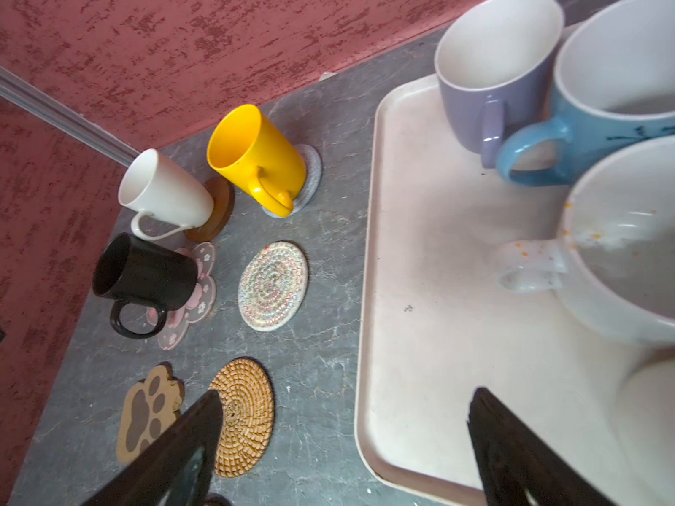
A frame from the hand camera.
### For this image, determine the depth of the spot at column 480, row 452. I need it in inches. Number only.
3.5

### What's the distance between the spot at column 357, row 366 and the spot at column 480, row 452 in inches? Number only.
7.0

### Where along the depth axis is the spot at column 402, row 257, counting from the camera in inches? Number only.
11.2

